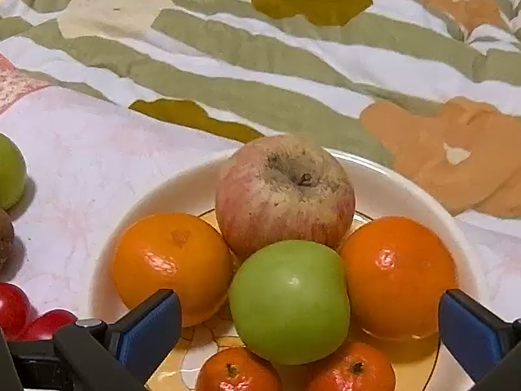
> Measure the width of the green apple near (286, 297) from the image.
1.9 inches
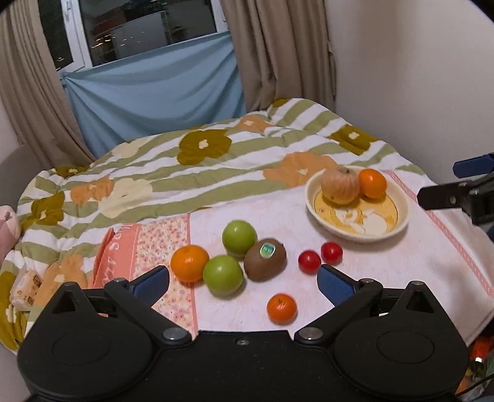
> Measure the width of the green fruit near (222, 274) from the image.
2.0 inches
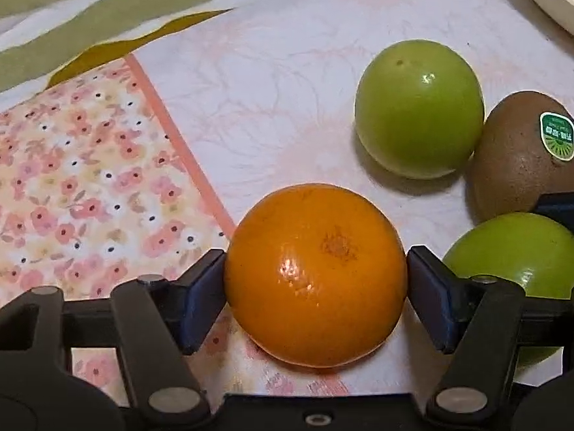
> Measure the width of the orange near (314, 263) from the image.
2.2 inches
